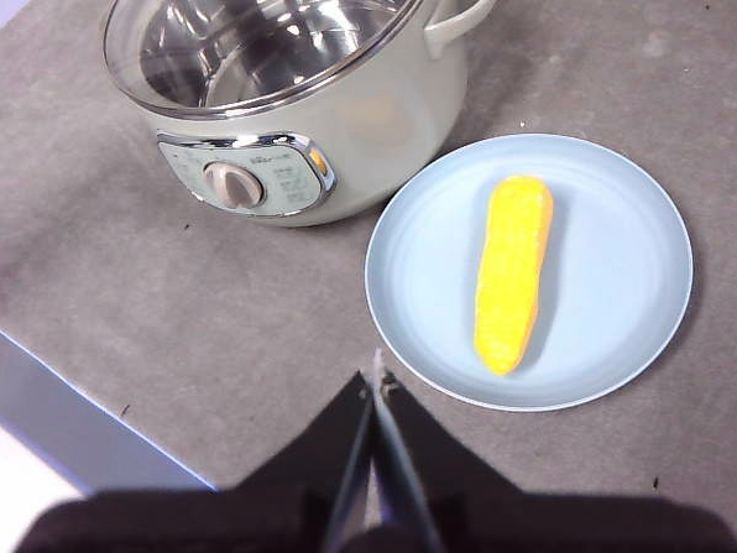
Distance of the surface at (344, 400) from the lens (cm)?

It's about 11.1 centimetres away.

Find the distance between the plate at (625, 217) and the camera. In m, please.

Around 0.367 metres.

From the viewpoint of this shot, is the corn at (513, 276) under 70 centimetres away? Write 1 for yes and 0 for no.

1

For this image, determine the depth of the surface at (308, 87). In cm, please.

The depth is 31.8 centimetres.

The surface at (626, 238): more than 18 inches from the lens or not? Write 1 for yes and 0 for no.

0

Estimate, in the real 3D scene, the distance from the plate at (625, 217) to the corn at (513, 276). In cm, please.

The distance is about 9.6 centimetres.

